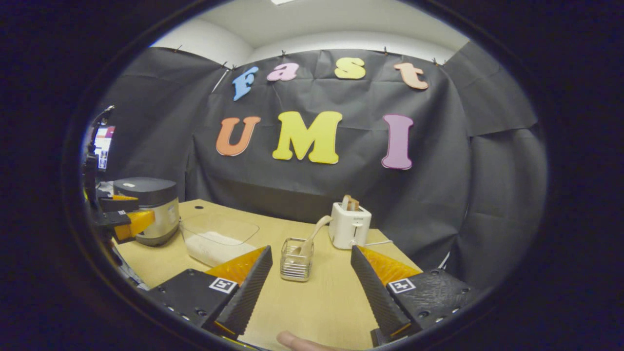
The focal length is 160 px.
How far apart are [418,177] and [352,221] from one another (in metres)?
0.446

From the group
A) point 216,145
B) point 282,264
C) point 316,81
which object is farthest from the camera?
point 216,145

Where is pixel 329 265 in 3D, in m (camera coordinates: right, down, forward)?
(0.057, 0.247, 0.412)

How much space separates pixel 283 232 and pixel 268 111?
0.809 metres

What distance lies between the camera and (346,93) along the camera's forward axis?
0.741 metres

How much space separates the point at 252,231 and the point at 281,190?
298mm

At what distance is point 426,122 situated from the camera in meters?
0.598

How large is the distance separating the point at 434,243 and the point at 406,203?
31.0 cm

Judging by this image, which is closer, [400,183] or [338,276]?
[338,276]

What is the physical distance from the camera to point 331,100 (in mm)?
768

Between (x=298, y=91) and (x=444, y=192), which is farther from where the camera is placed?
(x=298, y=91)

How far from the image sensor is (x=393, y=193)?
0.702 metres

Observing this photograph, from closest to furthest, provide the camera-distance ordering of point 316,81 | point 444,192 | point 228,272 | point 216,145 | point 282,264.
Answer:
point 228,272 → point 282,264 → point 444,192 → point 316,81 → point 216,145

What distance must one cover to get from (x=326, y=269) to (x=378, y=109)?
84.2 centimetres

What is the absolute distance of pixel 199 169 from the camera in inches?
38.23

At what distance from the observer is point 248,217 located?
2.548 ft

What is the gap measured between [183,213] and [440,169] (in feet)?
4.351

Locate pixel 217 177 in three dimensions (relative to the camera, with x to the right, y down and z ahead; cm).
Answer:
(-59.5, -9.2, 91.9)

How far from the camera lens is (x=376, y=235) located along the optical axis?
67.3 cm

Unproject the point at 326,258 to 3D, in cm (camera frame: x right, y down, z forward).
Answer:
(5.3, 24.1, 45.9)

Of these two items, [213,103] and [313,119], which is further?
[213,103]

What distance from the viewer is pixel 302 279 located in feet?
1.065

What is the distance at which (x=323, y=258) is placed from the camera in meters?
0.457
